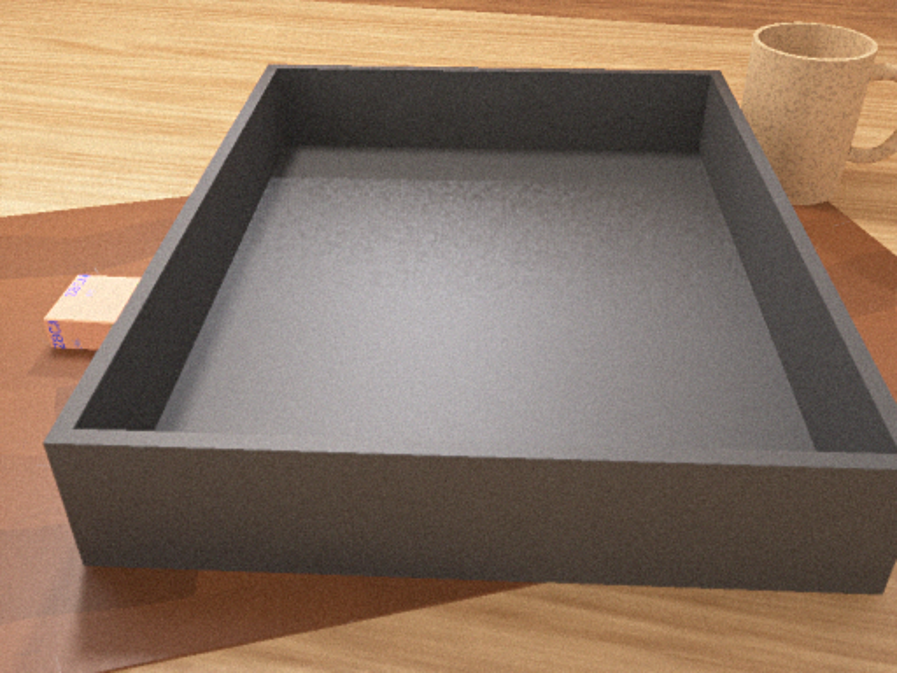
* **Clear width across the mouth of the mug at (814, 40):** 6.8 centimetres
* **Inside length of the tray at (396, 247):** 37.5 centimetres
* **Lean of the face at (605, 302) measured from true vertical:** 90°
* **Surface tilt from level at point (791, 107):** 89°
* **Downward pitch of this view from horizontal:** 35°
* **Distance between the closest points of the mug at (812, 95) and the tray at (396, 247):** 1.0 centimetres
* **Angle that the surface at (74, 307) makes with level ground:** 0°
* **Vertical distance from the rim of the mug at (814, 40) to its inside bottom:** 9.3 centimetres
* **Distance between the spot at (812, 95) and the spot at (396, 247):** 26.7 centimetres
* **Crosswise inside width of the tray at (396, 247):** 29.2 centimetres
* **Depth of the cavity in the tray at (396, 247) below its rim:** 5.6 centimetres
